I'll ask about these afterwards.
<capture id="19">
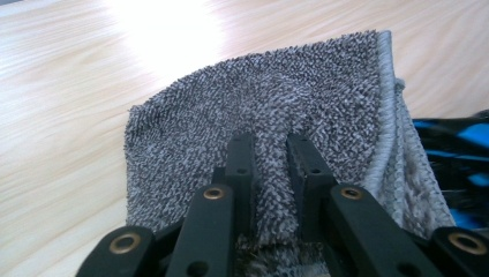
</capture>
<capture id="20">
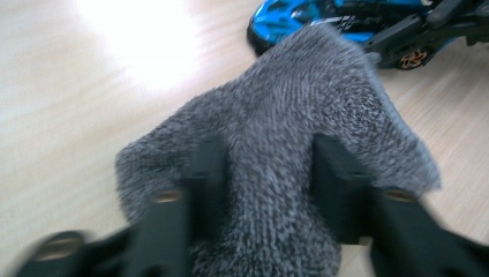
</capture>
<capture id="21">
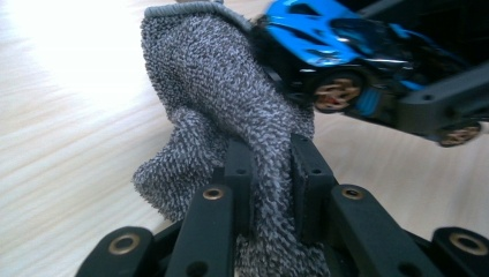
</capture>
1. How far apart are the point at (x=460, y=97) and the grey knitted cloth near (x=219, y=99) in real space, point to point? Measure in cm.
9.8 centimetres
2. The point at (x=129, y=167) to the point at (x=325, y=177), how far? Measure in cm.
14.0 centimetres
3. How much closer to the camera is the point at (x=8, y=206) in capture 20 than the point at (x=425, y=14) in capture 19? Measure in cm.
12.3 centimetres
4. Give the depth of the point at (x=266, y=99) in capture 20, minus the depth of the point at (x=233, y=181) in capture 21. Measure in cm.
4.0 centimetres
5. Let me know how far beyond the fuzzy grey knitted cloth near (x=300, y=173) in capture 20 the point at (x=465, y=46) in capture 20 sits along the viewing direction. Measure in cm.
12.2 centimetres
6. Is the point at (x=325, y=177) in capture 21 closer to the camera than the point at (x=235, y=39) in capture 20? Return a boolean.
true
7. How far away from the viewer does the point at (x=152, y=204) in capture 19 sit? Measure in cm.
10.0 centimetres
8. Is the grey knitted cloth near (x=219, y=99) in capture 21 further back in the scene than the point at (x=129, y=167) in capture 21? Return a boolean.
false
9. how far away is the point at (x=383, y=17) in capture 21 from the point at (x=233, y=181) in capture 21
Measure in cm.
13.9 centimetres
